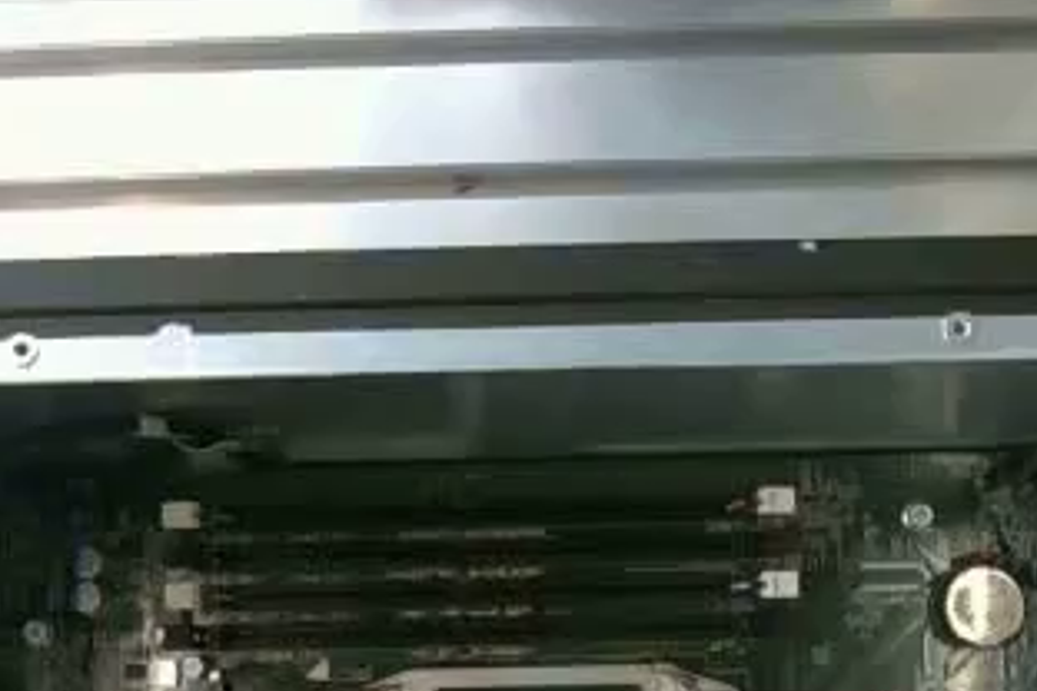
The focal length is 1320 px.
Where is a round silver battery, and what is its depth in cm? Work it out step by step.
Location: (985, 599)
Edge pixels: (942, 606), (1025, 606)
Span in pixels = 1025 - 942 = 83 px
Physical span ~ 2.1 cm
Depth = focal length * physical span / span in pixels = 1320 * 2.1 / 83 = 33.4 cm
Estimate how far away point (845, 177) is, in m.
0.364
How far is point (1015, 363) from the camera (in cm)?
19.5
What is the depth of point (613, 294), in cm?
19.3
